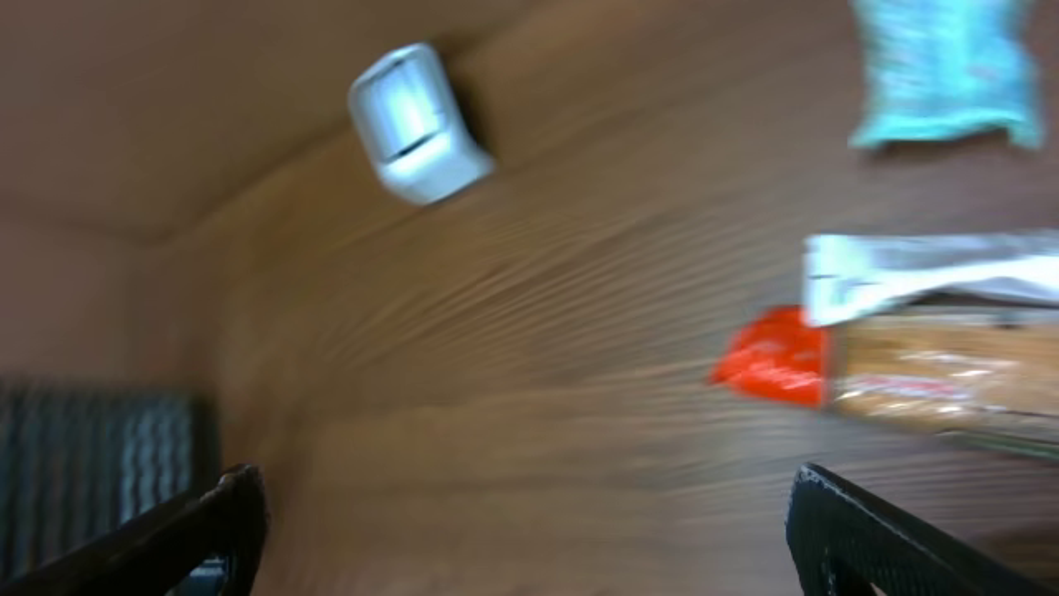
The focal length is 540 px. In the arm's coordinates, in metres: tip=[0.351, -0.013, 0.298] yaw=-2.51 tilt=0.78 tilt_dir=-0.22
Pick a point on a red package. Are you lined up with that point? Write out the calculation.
Red package: at (770, 366)
Going straight down, the gripper lands at: (777, 405)
Gap right in the picture ≈ -0.001 m
Gap up in the picture ≈ 0.023 m
Picture right, in the arm's axes = (cos(yaw), sin(yaw)) = (cos(-2.51), sin(-2.51)) = (-0.807, -0.590)
Picture up, in the arm's axes = (-sin(yaw), cos(yaw)) = (0.590, -0.807)
Move = gap right * picture right + gap up * picture up = -0.001 * (-0.807, -0.590) + 0.023 * (0.590, -0.807) = (0.014, -0.018) m
New position = tip + move = (0.351, -0.013) + (0.014, -0.018) = (0.365, -0.031) m
Length of the move = sqrt(0.014^2 + (-0.018)^2) = 0.023 m
Lined up (within 0.02 m)? 0.023 >= 0.02, so no
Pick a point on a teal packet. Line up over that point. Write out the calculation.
Teal packet: at (950, 65)
Going straight down, the gripper lands at: (777, 405)
Gap right in the picture ≈ 0.101 m
Gap up in the picture ≈ 0.201 m
Picture right, in the arm's axes = (cos(yaw), sin(yaw)) = (cos(-2.51), sin(-2.51)) = (-0.807, -0.590)
Picture up, in the arm's axes = (-sin(yaw), cos(yaw)) = (0.590, -0.807)
Move = gap right * picture right + gap up * picture up = 0.101 * (-0.807, -0.590) + 0.201 * (0.590, -0.807) = (0.037, -0.222) m
New position = tip + move = (0.351, -0.013) + (0.037, -0.222) = (0.388, -0.235) m
Length of the move = sqrt(0.037^2 + (-0.222)^2) = 0.225 m
Lined up before moving (within 0.02 m)? 0.225 >= 0.02, so no
